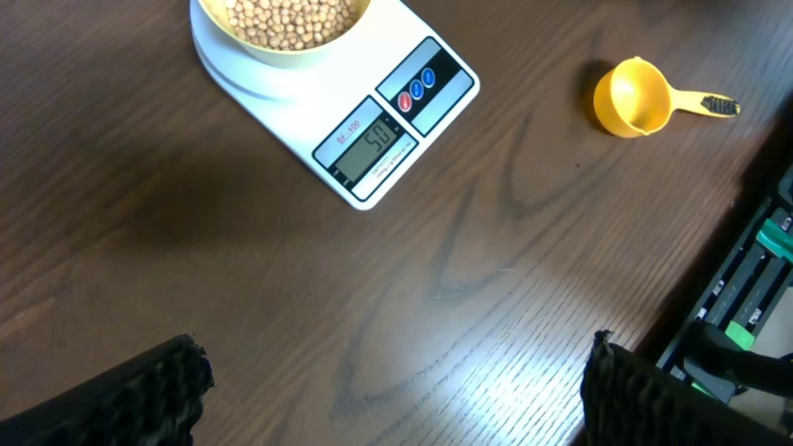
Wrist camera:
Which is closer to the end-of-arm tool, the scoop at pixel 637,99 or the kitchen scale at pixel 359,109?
the kitchen scale
